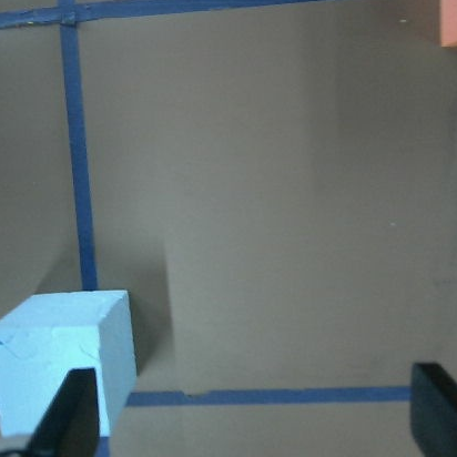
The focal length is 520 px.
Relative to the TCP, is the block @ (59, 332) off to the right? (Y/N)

N

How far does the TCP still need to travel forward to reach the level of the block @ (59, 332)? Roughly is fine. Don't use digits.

Ninety-six millimetres

